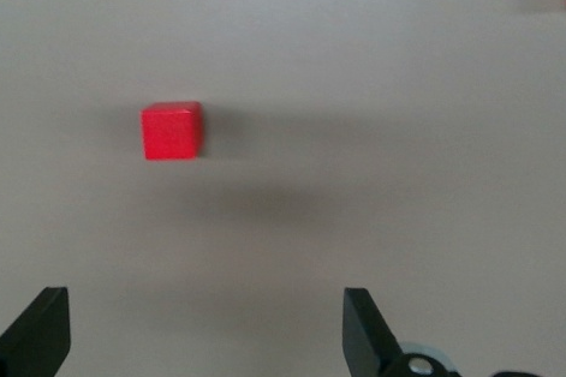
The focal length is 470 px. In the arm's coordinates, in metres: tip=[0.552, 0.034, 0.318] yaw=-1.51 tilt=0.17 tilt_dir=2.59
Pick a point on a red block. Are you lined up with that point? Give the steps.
Red block: at (173, 124)
Spot straight below the gripper: (258, 111)
Offset right in the image ~ -0.076 m
Offset up in the image ~ -0.002 m
Image right, in the arm's axes = (cos(yaw), sin(yaw)) = (cos(-1.51), sin(-1.51)) = (0.061, -0.998)
Image up, in the arm's axes = (-sin(yaw), cos(yaw)) = (0.998, 0.061)
Move = offset right * image right + offset up * image up = -0.076 * (0.061, -0.998) + (-0.002) * (0.998, 0.061) = (-0.007, 0.076) m
Goal = tip + move = (0.552, 0.034) + (-0.007, 0.076) = (0.545, 0.110) m
Length of the move = sqrt((-0.007)**2 + 0.076**2) = 0.076 m
Lined up (within 0.02 m)? 0.076 >= 0.02, so no
